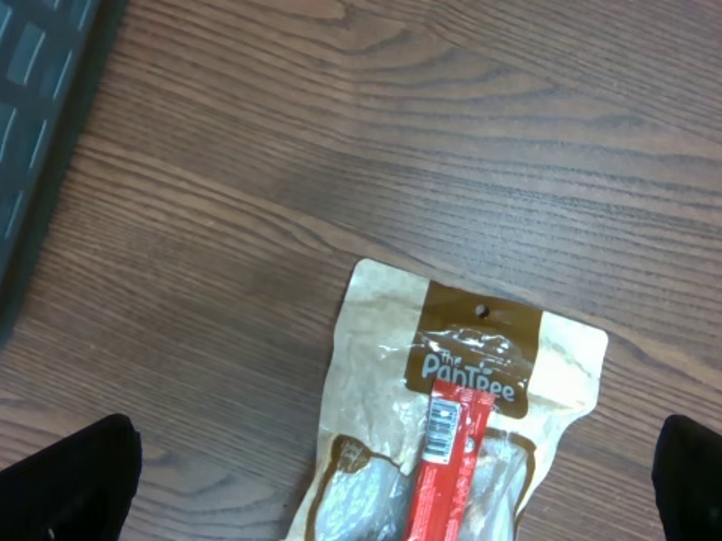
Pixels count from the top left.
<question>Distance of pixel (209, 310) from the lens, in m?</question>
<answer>It's about 0.295 meters away.</answer>
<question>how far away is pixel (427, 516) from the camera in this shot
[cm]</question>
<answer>That's 25.4 centimeters.</answer>
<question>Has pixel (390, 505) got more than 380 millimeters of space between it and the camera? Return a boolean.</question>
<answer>false</answer>
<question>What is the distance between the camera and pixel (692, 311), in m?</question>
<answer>It's about 0.277 meters away.</answer>
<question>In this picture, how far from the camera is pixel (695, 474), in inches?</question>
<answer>Looks like 3.1 inches.</answer>
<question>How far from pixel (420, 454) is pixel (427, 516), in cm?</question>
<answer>approx 3.2 centimeters</answer>
